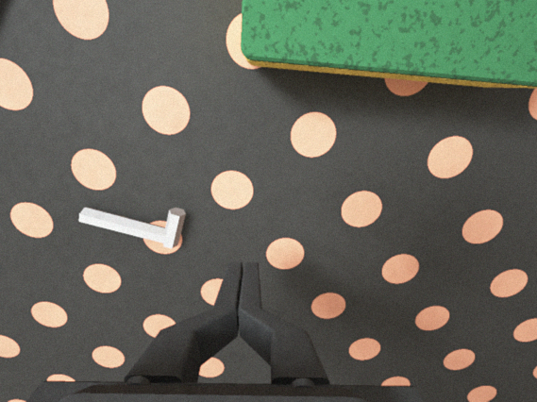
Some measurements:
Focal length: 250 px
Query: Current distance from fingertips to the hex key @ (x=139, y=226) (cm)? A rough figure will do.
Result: About 7 cm
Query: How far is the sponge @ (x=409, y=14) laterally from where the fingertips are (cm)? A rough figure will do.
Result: 5 cm to the right
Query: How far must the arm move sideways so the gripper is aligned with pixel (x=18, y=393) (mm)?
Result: 183 mm to the left
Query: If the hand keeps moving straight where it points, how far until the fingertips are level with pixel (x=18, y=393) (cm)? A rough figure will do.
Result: About 4 cm
